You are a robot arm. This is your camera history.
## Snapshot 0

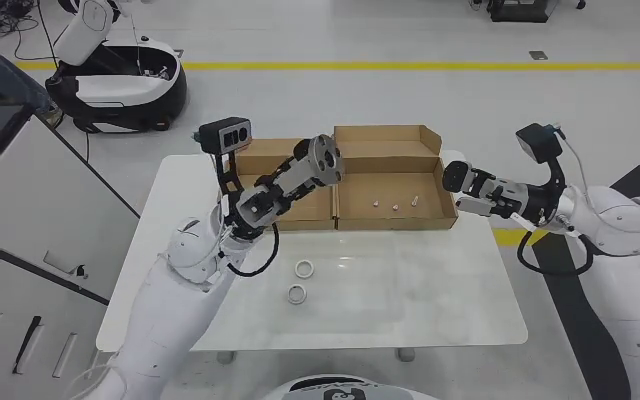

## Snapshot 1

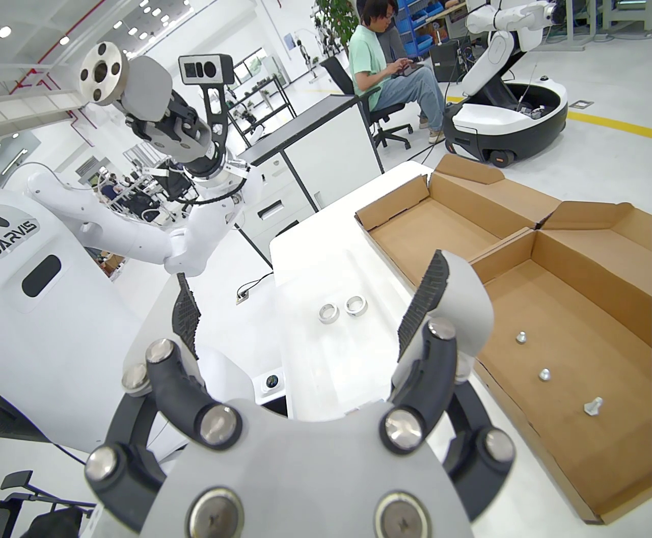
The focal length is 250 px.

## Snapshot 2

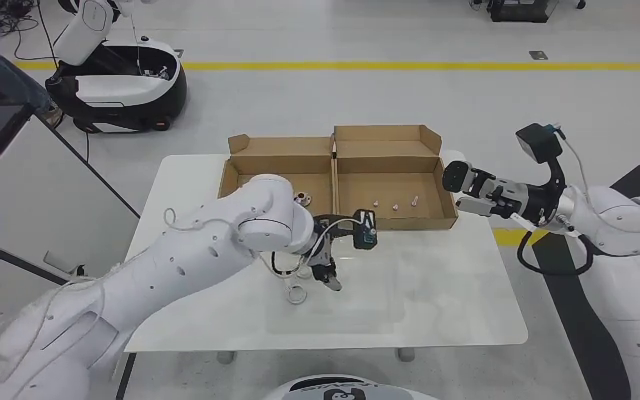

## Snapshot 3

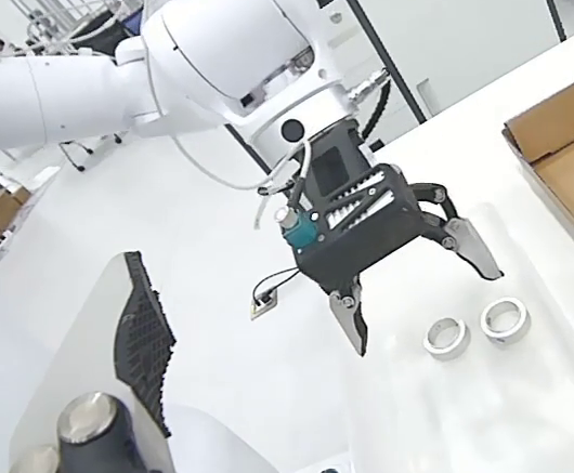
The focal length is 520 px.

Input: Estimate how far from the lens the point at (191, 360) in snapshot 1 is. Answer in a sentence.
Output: The range from the camera to the point at (191, 360) in snapshot 1 is 7.9 cm.
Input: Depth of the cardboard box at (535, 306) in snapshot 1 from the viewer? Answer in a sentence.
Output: The camera sees the cardboard box at (535, 306) in snapshot 1 at a depth of 36.9 cm.
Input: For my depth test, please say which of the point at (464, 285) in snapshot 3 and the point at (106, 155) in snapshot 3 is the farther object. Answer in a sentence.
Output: For the point at (464, 285) in snapshot 3 versus the point at (106, 155) in snapshot 3, the deeper object is the point at (106, 155) in snapshot 3.
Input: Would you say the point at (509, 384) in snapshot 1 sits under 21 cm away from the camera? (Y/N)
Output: N.
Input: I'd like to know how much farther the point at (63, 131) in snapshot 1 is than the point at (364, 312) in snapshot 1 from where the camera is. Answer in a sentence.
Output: With the point at (364, 312) in snapshot 1 set to zero depth, the point at (63, 131) in snapshot 1 sits at 424.5 cm.
